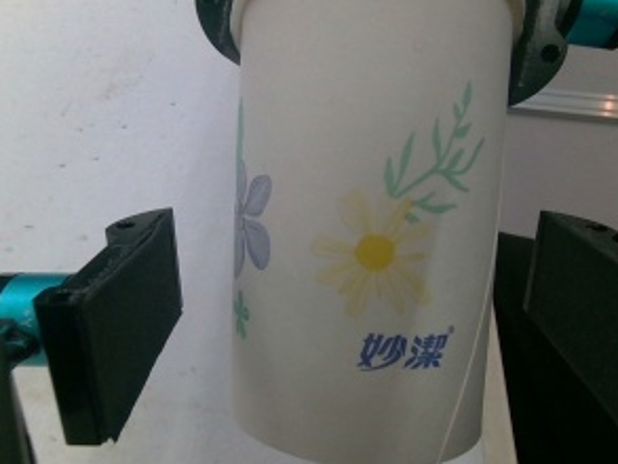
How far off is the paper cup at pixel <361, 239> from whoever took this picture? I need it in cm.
About 8.3 cm.
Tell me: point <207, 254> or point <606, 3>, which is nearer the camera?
Point <606, 3>.
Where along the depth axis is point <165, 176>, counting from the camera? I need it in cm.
About 25.8 cm.
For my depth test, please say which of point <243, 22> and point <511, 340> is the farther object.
Point <511, 340>.
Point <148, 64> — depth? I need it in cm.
About 31.1 cm.
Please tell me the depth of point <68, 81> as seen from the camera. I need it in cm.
About 30.5 cm.
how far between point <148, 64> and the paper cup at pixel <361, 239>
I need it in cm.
About 28.2 cm.
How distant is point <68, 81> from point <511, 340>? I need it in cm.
About 31.3 cm.
